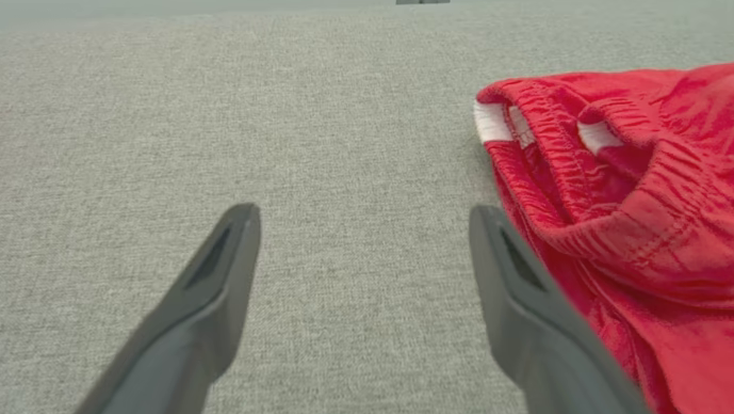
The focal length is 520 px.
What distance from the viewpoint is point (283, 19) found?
14.20 inches

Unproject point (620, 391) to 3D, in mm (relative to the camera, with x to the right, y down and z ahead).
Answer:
(33, 24, 68)

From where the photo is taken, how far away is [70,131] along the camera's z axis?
0.25m

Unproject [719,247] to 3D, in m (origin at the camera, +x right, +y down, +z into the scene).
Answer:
(0.097, 0.011, 0.145)

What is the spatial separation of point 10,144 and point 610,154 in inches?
10.33

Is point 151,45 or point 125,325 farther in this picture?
point 151,45

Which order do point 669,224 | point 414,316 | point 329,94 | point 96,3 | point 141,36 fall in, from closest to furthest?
point 669,224 → point 414,316 → point 329,94 → point 141,36 → point 96,3

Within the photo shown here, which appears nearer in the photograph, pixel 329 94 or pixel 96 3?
pixel 329 94

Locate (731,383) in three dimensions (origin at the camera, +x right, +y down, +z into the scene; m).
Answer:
(0.104, 0.050, 0.149)

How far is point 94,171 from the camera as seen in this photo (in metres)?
0.23

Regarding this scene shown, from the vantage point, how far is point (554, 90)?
0.689 ft

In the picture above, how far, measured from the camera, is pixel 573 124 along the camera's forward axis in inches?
7.80

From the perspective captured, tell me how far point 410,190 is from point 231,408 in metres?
0.11

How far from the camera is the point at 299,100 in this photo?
10.54 inches

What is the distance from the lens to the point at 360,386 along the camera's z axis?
161 mm

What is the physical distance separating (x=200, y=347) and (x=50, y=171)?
194mm

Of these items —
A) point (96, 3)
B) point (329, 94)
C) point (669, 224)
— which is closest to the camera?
point (669, 224)

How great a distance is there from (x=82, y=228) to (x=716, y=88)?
0.792ft

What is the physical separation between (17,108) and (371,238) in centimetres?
20.6

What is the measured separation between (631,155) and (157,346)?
0.16 metres

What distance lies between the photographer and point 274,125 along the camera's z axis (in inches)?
9.90

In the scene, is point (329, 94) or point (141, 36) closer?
point (329, 94)

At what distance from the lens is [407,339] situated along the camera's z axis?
0.562 ft
